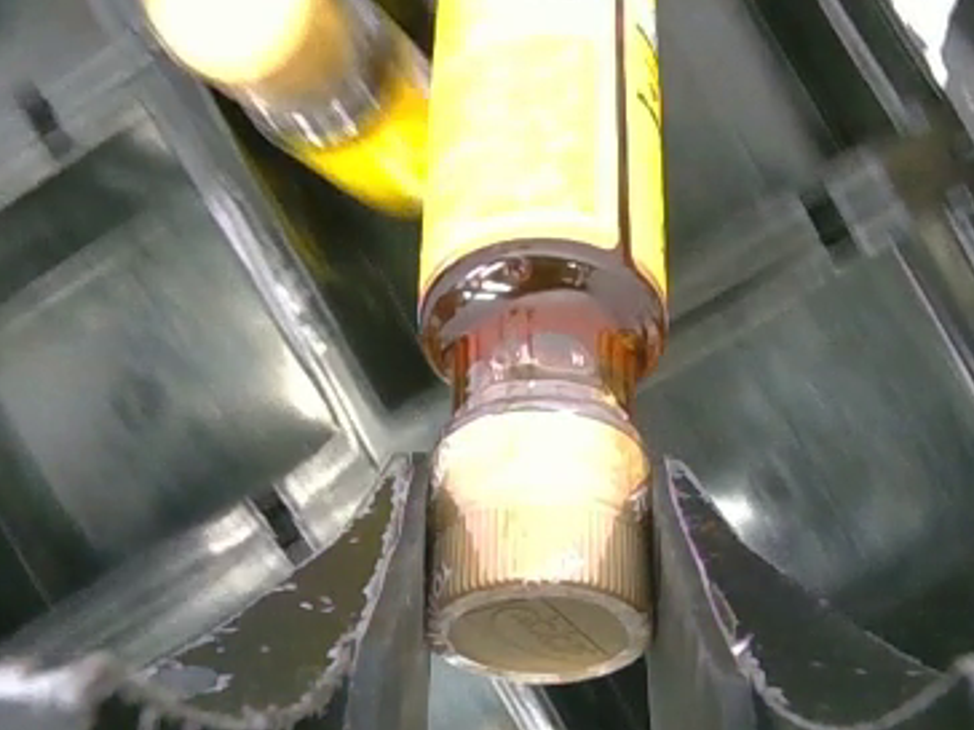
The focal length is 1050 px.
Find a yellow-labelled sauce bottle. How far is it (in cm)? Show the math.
Pixel: (541, 225)
Opposite edges: (421, 286), (664, 286)
Span in pixels = 664 − 421 = 243 px
Physical span ≈ 3.6 cm
Depth = focal length × physical span / span in pixels = 1050 × 3.6 / 243 = 15.6 cm
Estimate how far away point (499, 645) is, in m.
0.126
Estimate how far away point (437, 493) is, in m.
0.126
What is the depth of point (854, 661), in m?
0.075
